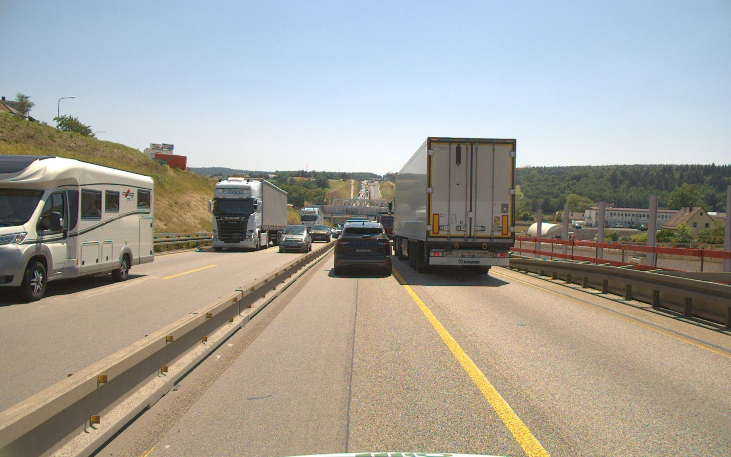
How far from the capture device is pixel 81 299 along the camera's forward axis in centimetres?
1190

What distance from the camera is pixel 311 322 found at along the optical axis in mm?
9614

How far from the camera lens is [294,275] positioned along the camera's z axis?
16.5 meters

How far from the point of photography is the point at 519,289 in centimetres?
1526

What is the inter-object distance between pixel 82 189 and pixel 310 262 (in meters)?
9.62

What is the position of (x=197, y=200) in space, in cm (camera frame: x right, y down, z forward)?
(-2034, -276, 7167)

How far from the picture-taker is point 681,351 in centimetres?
784

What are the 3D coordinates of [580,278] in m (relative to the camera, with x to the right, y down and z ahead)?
(5.96, 1.46, 17.58)

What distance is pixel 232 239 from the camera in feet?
113

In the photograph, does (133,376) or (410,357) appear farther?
(410,357)

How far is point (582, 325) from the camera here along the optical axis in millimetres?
9771

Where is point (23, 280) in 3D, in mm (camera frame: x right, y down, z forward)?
(-6521, 998, 11517)

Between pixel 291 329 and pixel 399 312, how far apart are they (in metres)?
2.75

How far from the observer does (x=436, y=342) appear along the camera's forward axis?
8.05 m

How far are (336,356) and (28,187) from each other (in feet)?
28.9

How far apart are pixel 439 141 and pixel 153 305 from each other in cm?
940

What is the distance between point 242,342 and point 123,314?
128 inches

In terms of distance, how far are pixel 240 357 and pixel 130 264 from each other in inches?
398

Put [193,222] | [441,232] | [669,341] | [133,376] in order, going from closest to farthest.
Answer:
[133,376] → [669,341] → [441,232] → [193,222]

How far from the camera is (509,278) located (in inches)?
714

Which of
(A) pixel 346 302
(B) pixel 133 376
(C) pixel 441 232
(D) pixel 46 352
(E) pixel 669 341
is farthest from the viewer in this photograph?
(C) pixel 441 232

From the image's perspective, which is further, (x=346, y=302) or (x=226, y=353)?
(x=346, y=302)

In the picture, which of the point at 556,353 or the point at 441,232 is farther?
the point at 441,232
